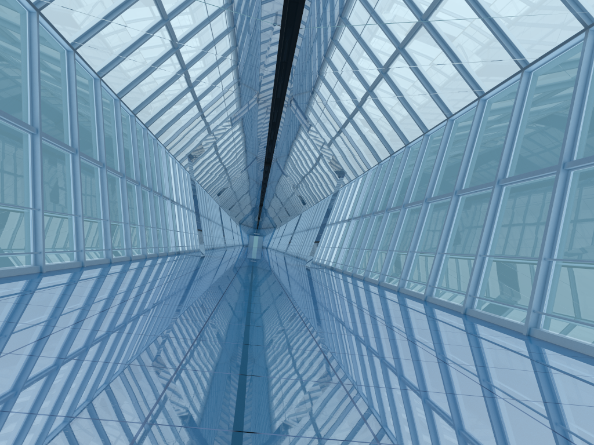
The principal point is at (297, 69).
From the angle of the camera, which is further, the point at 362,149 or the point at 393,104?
the point at 362,149

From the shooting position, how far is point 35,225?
802 cm

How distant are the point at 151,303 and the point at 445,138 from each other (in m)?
9.53

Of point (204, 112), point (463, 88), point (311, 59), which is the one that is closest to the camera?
point (311, 59)

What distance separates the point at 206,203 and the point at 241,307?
36.5 metres

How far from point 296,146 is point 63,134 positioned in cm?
2013

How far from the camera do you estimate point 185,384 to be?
2684 millimetres

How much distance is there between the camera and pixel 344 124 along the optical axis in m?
12.9

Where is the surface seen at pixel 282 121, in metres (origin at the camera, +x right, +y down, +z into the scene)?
(-0.34, 1.27, 11.89)

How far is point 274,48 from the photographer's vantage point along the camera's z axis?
7498mm

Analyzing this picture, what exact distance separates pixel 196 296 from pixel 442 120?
8914 millimetres

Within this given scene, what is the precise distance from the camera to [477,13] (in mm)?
6801

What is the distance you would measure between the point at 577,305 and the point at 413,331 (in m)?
34.0

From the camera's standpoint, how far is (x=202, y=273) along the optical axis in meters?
11.1

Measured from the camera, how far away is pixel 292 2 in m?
6.26

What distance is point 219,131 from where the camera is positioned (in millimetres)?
15039

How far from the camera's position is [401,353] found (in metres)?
4.20

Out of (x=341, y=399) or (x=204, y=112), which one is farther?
(x=204, y=112)

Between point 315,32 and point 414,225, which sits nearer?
point 315,32

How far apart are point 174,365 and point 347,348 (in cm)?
171

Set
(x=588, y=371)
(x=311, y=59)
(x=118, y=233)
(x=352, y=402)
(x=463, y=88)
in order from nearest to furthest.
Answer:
(x=352, y=402) → (x=588, y=371) → (x=311, y=59) → (x=463, y=88) → (x=118, y=233)

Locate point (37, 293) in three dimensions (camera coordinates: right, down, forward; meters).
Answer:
(-2.90, 2.50, 5.49)

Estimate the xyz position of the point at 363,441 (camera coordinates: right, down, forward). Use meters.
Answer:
(0.29, 1.61, 2.13)
